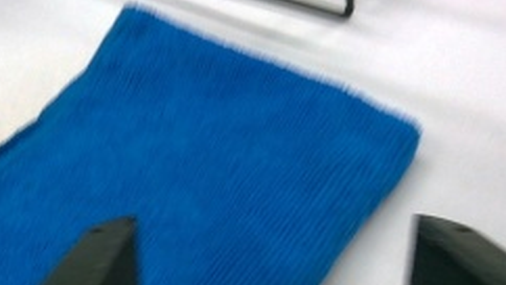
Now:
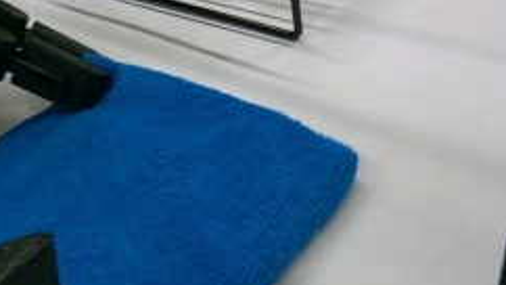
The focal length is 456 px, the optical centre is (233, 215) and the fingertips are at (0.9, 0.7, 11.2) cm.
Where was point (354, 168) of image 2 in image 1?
[418, 140]
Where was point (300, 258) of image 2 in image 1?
[368, 224]
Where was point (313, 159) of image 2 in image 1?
[380, 130]
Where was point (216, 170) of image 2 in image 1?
[281, 141]
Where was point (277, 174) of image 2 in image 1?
[344, 145]
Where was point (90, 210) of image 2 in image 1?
[154, 180]
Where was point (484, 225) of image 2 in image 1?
out of view
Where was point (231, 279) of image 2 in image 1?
[309, 242]
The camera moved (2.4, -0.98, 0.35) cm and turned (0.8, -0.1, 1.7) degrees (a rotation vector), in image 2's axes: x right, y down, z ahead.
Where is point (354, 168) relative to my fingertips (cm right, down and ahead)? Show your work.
In image 1: (418, 140)
Lens distortion: small
Corrected for the turn = (418, 140) rotated by (-0.8, 0.1, -1.7) degrees = (416, 141)
Disparity in x = 416 - 354 = 62 px
Pixels from centre = 416 - 233 = 183 px
Depth = (focal length * move right - pixels from centre * move ahead) / disparity = (456 * 2.4 - 183 * 0.35) / 62 = (1094.4 - 64.05) / 62 = 1030.35 / 62 = 16.6 cm
Right of the camera = (x - centre x) * depth / focal length = (354 - 233) * 16.6 / 456 = 4.4 cm
Down from the camera = (y - centre y) * depth / focal length = (168 - 215) * 16.6 / 456 = -1.7 cm
Offset = (right, down, depth) - fingertips = (4.4, -1.7, 16.6) - (0.9, 0.7, 11.2) = (3.5, -2.4, 5.4) cm
Between the fingers? no
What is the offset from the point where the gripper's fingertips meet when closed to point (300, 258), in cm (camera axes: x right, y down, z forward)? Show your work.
In image 1: (368, 224)
Lens distortion: small
Corrected for the turn = (368, 224) rotated by (-0.8, 0.1, -1.7) degrees = (369, 226)
Disparity in x = 369 - 300 = 69 px
Pixels from centre = 369 - 233 = 136 px
Depth = (focal length * move right - pixels from centre * move ahead) / disparity = (456 * 2.4 - 136 * 0.35) / 69 = (1094.4 - 47.6) / 69 = 1046.8 / 69 = 15.2 cm
Right of the camera = (x - centre x) * depth / focal length = (300 - 233) * 15.2 / 456 = 2.2 cm
Down from the camera = (y - centre y) * depth / focal length = (258 - 215) * 15.2 / 456 = 1.4 cm
Offset = (right, down, depth) - fingertips = (2.2, 1.4, 15.2) - (0.9, 0.7, 11.2) = (1.3, 0.7, 4.0) cm
Between the fingers? no
